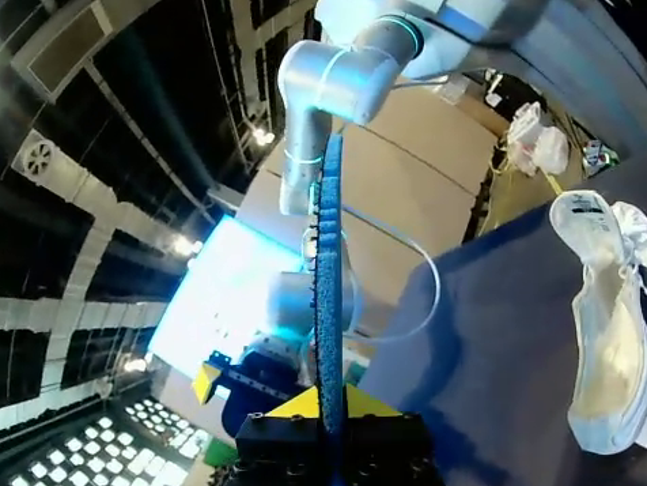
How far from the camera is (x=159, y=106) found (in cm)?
410.0

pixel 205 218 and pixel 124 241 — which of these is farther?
pixel 205 218

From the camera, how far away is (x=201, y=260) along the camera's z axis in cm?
173.4

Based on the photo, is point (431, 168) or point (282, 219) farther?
point (431, 168)

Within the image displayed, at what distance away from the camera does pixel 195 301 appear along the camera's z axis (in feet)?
5.419

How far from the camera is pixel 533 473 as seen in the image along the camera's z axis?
7.05 inches

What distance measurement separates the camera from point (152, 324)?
6.692 meters

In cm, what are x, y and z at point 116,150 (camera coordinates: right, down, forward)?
(-354.6, -170.2, 382.4)

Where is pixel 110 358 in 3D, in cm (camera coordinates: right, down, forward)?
(-564.9, 280.2, 555.7)

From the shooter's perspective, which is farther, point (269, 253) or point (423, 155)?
point (423, 155)

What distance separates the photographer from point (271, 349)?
1.191 feet

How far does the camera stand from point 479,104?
94.89 inches

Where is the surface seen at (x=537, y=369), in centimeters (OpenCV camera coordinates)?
(29.5, 16.5, 28.5)

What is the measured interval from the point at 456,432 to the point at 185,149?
20.562 feet

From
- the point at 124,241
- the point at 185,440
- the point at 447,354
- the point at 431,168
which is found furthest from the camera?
the point at 185,440

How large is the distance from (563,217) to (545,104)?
8.787ft

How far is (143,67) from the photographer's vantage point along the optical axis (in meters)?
3.233

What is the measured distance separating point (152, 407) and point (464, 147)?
8.409 m

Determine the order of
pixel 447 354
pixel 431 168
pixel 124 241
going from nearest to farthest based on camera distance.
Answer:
pixel 447 354, pixel 431 168, pixel 124 241

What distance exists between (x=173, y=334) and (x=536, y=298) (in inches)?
71.45

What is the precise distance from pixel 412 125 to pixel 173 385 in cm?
327.4

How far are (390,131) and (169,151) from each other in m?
4.491

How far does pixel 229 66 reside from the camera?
15.268ft
